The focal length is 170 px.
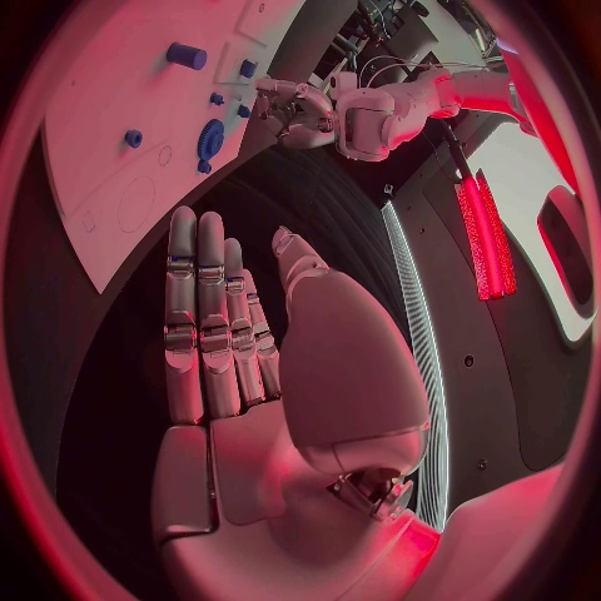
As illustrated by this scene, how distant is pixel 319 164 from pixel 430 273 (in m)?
1.569

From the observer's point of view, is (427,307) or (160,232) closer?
(160,232)

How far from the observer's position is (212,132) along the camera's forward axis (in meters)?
0.201

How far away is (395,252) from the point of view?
209.5cm

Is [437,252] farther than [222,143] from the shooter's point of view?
Yes

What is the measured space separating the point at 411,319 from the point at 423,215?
1.223m

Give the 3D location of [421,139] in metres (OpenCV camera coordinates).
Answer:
(1.949, -2.007, 1.716)

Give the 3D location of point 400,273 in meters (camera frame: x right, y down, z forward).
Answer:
(1.315, -0.277, 1.876)

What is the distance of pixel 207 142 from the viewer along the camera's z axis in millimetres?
206

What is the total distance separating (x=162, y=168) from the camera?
157 mm

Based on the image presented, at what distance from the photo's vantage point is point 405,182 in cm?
233.8

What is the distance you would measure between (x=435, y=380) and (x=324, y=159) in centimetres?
232.0

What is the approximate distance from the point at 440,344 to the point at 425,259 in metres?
0.860

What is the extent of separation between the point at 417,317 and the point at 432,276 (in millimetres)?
409

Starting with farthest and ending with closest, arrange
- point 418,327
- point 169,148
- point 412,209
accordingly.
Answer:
1. point 412,209
2. point 418,327
3. point 169,148

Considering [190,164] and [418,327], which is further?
[418,327]

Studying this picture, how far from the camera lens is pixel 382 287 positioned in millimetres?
1457

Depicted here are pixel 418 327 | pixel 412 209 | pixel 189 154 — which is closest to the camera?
pixel 189 154

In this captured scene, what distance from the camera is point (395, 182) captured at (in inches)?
94.58

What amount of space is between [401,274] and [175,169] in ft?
7.333

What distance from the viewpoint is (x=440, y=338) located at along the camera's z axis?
3.762ft

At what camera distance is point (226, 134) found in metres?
0.261

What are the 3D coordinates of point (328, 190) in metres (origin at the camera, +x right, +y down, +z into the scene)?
(0.327, -0.872, 1.516)
